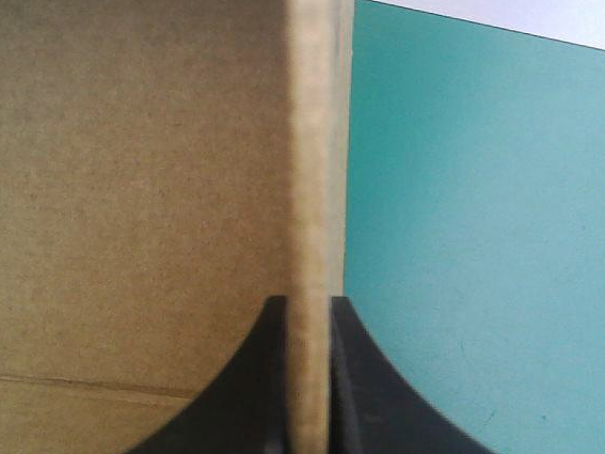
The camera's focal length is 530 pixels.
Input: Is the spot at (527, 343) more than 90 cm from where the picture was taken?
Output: No.
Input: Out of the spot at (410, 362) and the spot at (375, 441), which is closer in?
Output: The spot at (375, 441).
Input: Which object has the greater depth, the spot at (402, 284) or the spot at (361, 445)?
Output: The spot at (402, 284).
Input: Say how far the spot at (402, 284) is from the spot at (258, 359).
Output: 41.3 cm.
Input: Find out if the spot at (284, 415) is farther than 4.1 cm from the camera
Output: Yes.
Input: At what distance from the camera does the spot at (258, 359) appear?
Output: 9.1 cm.
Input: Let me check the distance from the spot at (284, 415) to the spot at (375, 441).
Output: 1.5 cm.
